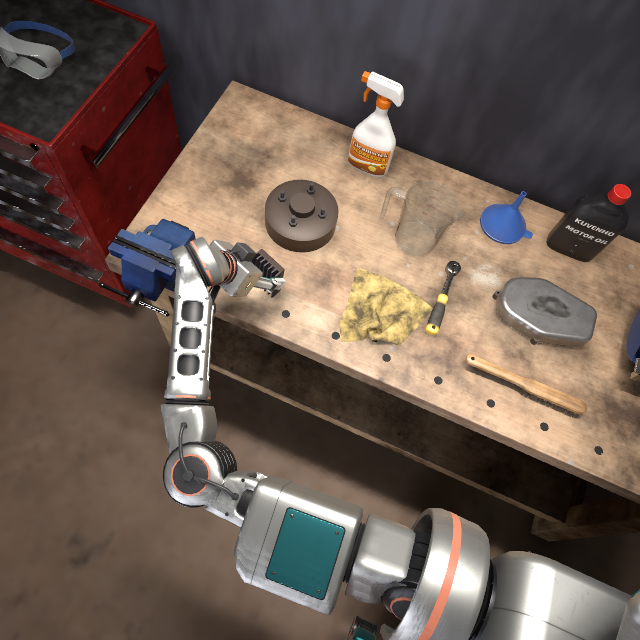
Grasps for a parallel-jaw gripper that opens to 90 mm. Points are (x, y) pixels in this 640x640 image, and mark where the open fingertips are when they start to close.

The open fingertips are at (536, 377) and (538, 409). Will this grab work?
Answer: Yes

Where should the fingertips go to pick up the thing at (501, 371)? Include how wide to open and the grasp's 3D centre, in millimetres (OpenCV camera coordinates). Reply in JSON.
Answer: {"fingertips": [[521, 373], [523, 404]], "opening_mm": 70, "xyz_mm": [434, 148, 1196]}

